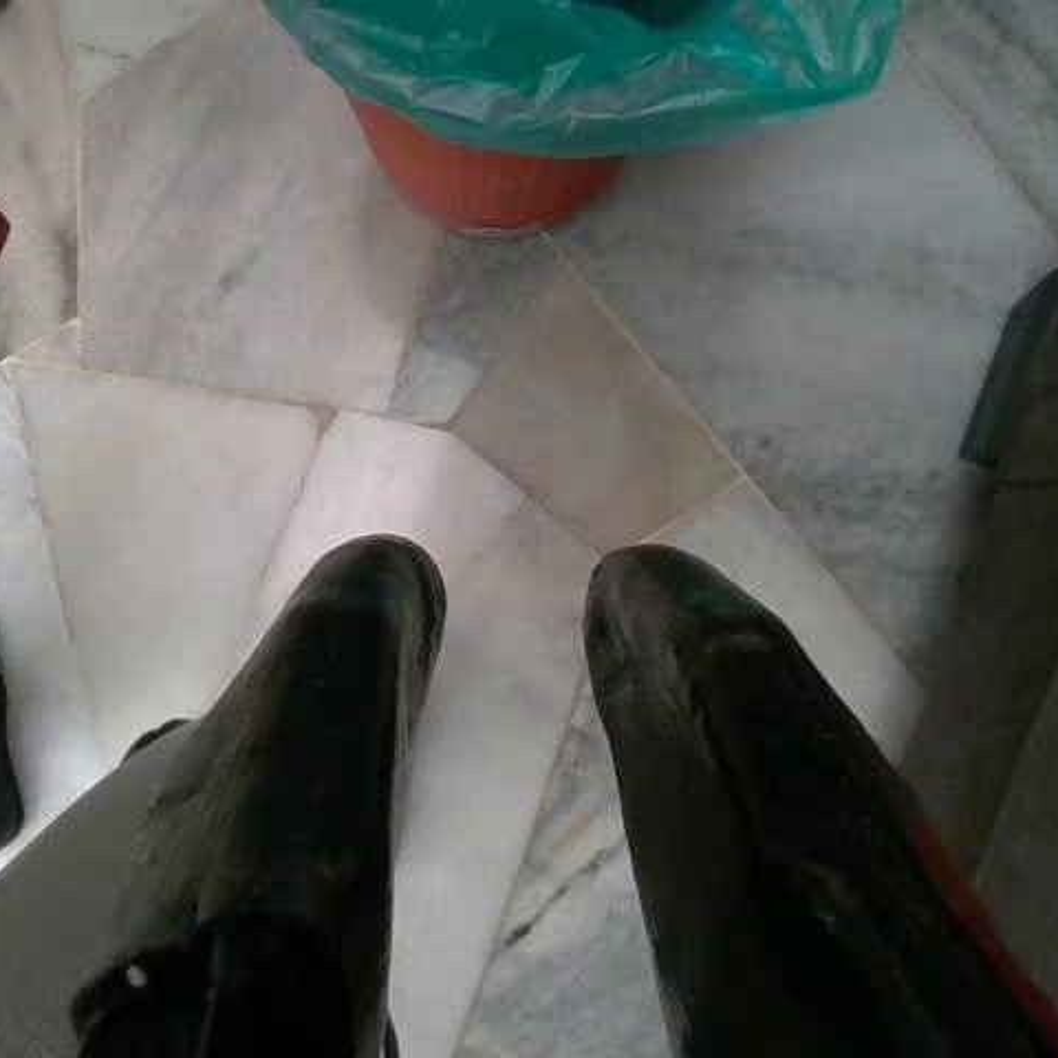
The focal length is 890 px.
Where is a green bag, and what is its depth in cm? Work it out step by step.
Location: (578, 58)
Opposite edges: (333, 79), (878, 79)
Span in the image = 878 − 333 = 545 px
Physical span ≈ 22.6 cm
Distance from the camera = focal length × physical span ÷ span in the image = 890 × 22.6 ÷ 545 = 36.9 cm
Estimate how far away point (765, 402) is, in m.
0.64
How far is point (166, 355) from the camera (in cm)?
63.5
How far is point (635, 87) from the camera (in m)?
0.35
